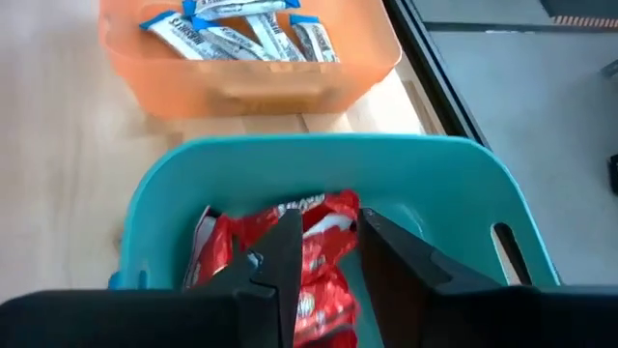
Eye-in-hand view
distance from camera to the teal basket at pixel (328, 169)?
a. 0.095 m b. 0.362 m c. 0.185 m d. 0.707 m
c.
Quick one: the orange basket at pixel (250, 82) or the spot at pixel (297, 279), which is farther out from the camera?
a. the spot at pixel (297, 279) b. the orange basket at pixel (250, 82)
b.
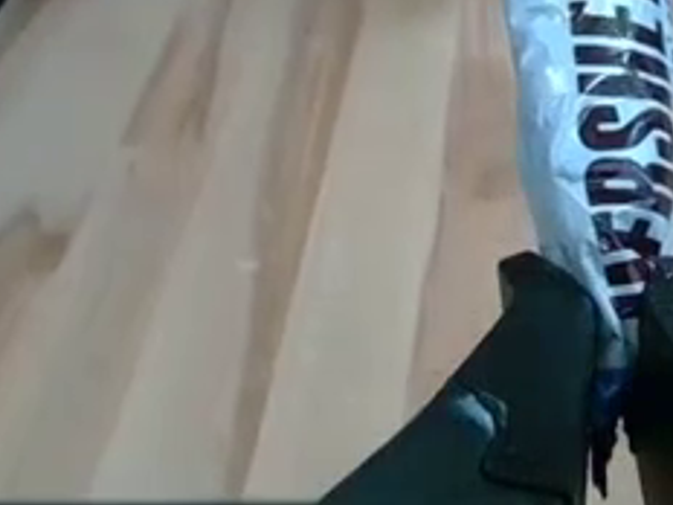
distance from camera to the spot at pixel (616, 300)?
a. 0.199 m b. 0.021 m c. 0.093 m d. 0.044 m
c.
Quick one: the blue-and-white candy bar at pixel (593, 71) or the spot at pixel (163, 143), which is farther out from the camera?
a. the blue-and-white candy bar at pixel (593, 71) b. the spot at pixel (163, 143)
b.
